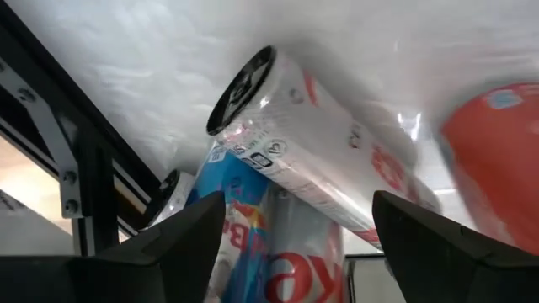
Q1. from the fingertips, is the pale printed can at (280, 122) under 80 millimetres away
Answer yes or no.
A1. yes

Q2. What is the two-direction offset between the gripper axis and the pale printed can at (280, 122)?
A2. left 7 millimetres, then up 27 millimetres

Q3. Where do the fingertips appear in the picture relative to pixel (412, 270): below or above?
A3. above

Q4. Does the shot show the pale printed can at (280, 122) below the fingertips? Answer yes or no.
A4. no

